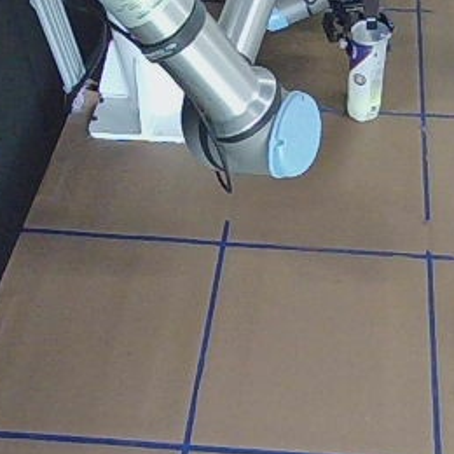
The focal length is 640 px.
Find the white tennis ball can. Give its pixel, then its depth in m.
(367, 41), 1.322 m
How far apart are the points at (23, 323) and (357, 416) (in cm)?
61.0
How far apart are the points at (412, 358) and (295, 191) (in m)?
0.434
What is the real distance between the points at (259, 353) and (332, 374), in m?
0.133
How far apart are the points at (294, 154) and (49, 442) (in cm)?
60.2
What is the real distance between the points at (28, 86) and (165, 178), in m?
0.408
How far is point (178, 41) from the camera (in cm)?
74.4
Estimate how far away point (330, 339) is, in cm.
112.9
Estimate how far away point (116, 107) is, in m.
1.450
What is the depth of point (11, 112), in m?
1.371
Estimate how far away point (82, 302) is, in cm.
117.8
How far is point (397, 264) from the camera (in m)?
1.226
